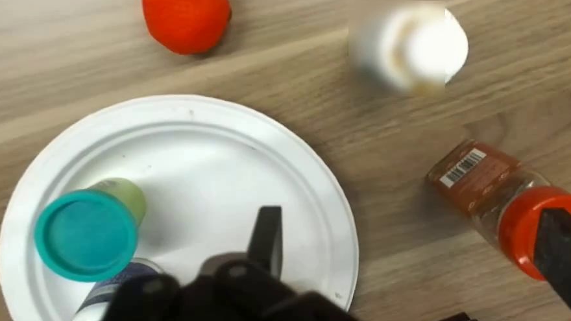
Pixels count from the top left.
What's the camera depth reading for the spot at (100,23)? 28.8 centimeters.
Order the spot at (283,22) and the spot at (495,243) by distance to the camera: which is closest? The spot at (495,243).
From the camera, how far is the spot at (453,114)? 31.0 centimeters.
Estimate how far the spot at (495,243) lies from the spot at (369,297) in the physical scene. 12.7 centimeters.
If I'm looking through this camera, how far away is the spot at (512,71)? 30.4 centimeters.
Estimate how far from the lens the spot at (369,297) is. 34.2 centimeters.
What's the camera depth reading for the spot at (74,59)? 29.2 centimeters.
what is distance between the spot at (453,114) and the spot at (100,23) 22.6 centimeters.
